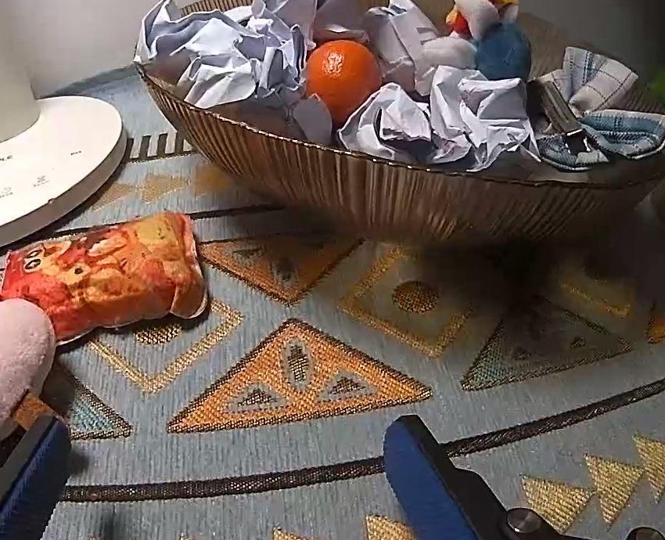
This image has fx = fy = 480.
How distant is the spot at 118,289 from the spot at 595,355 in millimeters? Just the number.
189
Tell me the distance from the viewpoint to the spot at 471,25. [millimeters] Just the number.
179
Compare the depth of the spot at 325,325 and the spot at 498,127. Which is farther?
spot at 325,325
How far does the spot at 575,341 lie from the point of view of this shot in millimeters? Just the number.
182
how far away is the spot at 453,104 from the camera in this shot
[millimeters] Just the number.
167
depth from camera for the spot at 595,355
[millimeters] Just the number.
177
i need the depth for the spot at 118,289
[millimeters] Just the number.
159
